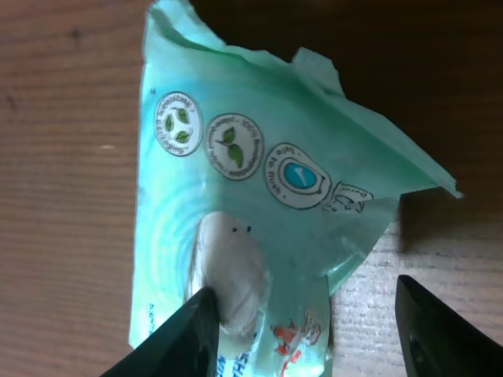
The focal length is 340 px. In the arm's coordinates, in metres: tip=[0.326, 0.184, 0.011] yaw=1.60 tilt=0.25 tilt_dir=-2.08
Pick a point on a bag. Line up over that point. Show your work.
Bag: pixel (279, 168)
Going straight down, the gripper lands at: (294, 311)
Error right in the picture ~ -0.003 m
Error up in the picture ~ 0.042 m
Picture right, in the arm's axes = (cos(yaw), sin(yaw)) = (cos(1.60), sin(1.60)) = (-0.029, 1.000)
Picture up, in the arm's axes = (-sin(yaw), cos(yaw)) = (-1.000, -0.029)
Move = error right * picture right + error up * picture up = -0.003 * (-0.029, 1.000) + 0.042 * (-1.000, -0.029) = (-0.042, -0.004) m
New position = tip + move = (0.326, 0.184) + (-0.042, -0.004) = (0.284, 0.180) m
Length of the move = sqrt((-0.042)**2 + (-0.004)**2) = 0.042 m
Lined up already (within 0.02 m)? 0.042 >= 0.02, so no
